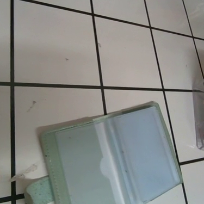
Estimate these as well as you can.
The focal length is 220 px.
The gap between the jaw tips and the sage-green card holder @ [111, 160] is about 13.9 centimetres.
